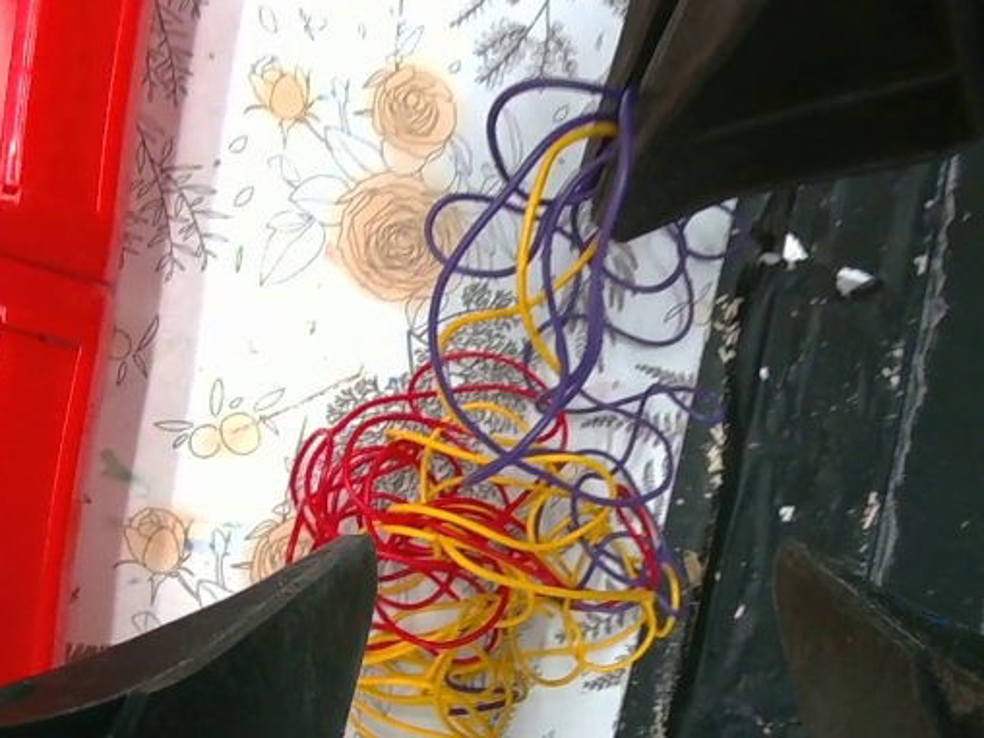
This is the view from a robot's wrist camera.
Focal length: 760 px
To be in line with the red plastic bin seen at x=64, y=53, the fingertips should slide 0.122 meters left.
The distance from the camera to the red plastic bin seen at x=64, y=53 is 0.178 meters.
